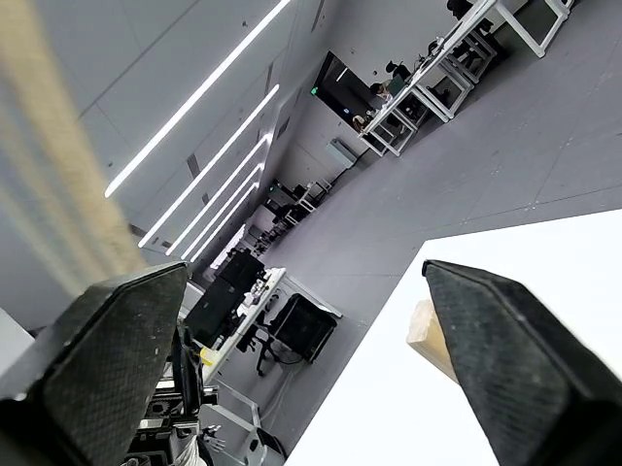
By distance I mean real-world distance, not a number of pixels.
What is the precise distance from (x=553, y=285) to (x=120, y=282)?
500 mm

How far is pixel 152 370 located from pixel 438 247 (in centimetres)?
70.7

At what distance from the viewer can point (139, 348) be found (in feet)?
0.234

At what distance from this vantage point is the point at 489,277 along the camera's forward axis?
0.241 ft

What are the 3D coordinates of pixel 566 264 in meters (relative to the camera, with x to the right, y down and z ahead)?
(0.350, 0.018, 0.401)

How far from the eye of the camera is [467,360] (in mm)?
76

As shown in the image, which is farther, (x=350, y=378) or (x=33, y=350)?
(x=350, y=378)

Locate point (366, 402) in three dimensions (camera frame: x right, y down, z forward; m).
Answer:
(0.113, 0.293, 0.573)

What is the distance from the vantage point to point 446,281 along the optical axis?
87 millimetres

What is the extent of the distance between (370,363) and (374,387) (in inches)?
2.63

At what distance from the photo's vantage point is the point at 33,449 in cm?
4.6

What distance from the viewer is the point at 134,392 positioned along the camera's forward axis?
0.228 ft

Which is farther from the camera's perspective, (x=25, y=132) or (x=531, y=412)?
(x=25, y=132)

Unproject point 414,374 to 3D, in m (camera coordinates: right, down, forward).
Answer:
(0.183, 0.213, 0.512)

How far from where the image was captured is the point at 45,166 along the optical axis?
128mm

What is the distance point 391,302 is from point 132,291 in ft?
2.313

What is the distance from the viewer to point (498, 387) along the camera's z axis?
0.064 metres

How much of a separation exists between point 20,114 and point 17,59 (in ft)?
0.064

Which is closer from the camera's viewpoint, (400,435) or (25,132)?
(25,132)

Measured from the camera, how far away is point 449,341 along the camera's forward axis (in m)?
0.086

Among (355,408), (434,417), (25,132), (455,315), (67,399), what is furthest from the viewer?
(355,408)

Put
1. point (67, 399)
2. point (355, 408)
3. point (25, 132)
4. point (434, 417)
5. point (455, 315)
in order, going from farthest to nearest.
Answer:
point (355, 408) > point (434, 417) > point (25, 132) > point (455, 315) > point (67, 399)

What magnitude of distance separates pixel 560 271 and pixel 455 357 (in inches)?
17.37
